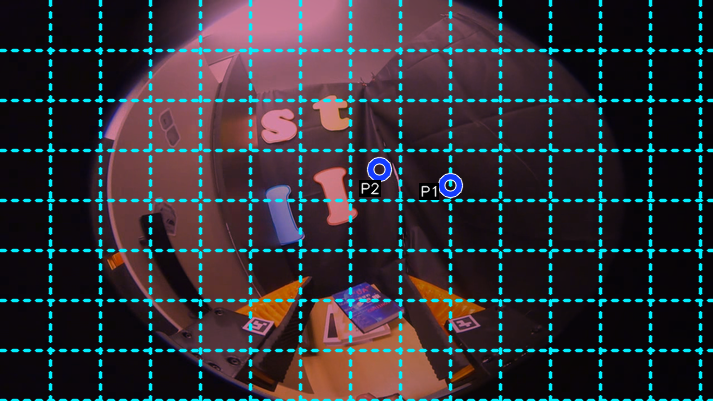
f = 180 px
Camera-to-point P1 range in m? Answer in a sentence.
I'd estimate 0.566 meters.
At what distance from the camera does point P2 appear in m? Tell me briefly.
0.947 meters or so.
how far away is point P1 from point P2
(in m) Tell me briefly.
Somewhere around 0.457 meters.
